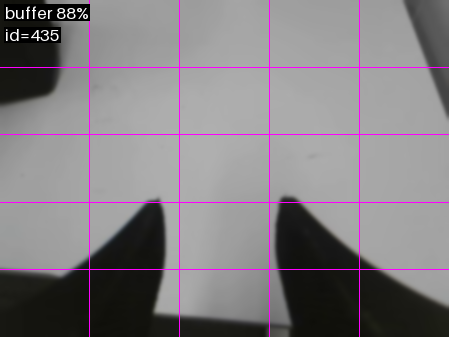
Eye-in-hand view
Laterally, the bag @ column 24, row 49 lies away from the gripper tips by 22 cm left.
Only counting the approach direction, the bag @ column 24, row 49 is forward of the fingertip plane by 32 cm.
